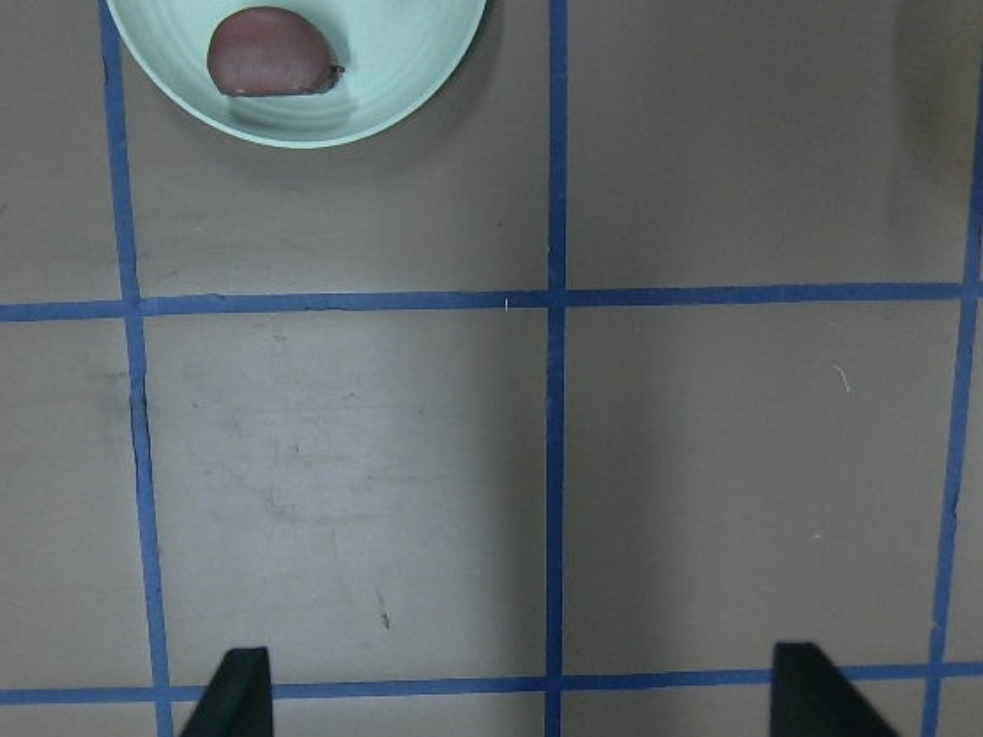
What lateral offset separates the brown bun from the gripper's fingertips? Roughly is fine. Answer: Around 100 mm left.
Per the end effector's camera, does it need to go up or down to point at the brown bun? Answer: Up, in its own frame.
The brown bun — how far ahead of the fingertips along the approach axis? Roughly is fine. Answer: The brown bun: 265 mm.
